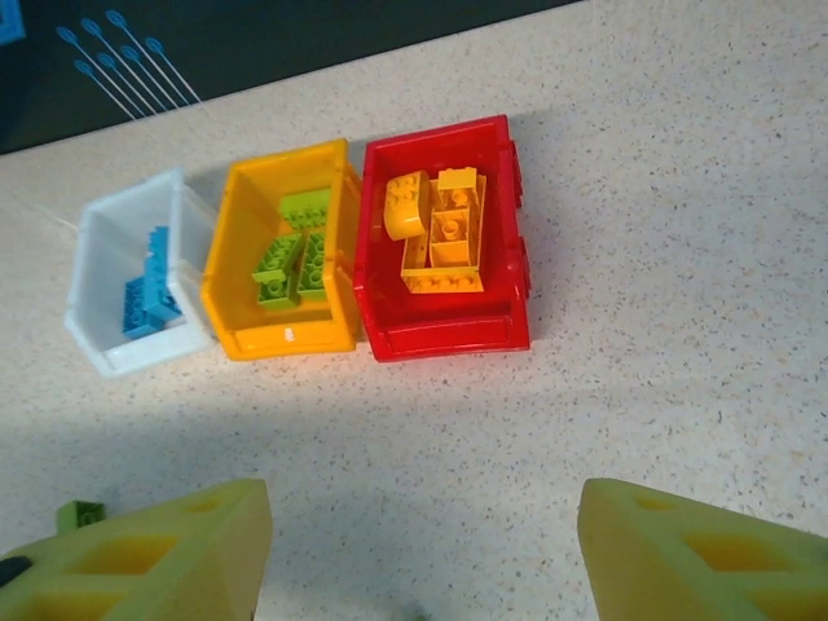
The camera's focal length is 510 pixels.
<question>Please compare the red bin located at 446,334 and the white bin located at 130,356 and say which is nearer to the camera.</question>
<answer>red bin</answer>
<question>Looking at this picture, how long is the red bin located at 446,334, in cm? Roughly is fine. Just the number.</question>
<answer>18</answer>
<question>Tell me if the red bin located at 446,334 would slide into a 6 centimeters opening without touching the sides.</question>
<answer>Nope</answer>
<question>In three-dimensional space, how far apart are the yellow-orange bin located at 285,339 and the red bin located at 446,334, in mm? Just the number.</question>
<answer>139</answer>
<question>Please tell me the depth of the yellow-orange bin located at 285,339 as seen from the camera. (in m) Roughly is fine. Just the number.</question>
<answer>0.42</answer>
